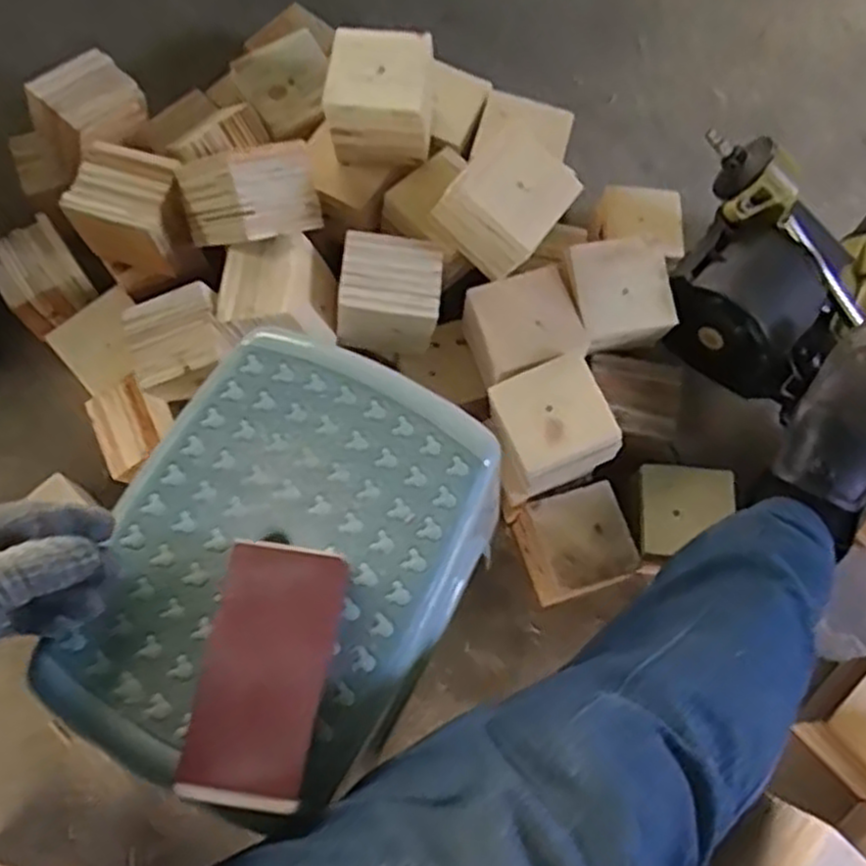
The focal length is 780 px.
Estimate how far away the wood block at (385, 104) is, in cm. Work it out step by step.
Edge pixels: (378, 29), (378, 164)
Physical size ≈ 13.5 cm
Apparent size = 164 − 29 = 135 px
Depth = focal length × physical size / apparent size = 780 × 13.5 / 135 = 78.0 cm
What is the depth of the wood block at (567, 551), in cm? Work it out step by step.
Edge pixels: (523, 561), (626, 522)
Physical size ≈ 11.2 cm
Apparent size = √((626 − 523)² + (561 − 522)²) = 110 px
Depth = focal length × physical size / apparent size = 780 × 11.2 / 110 = 79.4 cm
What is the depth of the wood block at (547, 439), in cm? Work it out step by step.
Edge pixels: (502, 483), (622, 432)
Physical size ≈ 12.6 cm
Apparent size = √((622 − 502)² + (483 − 432)²) = 130 px
Depth = focal length × physical size / apparent size = 780 × 12.6 / 130 = 75.6 cm
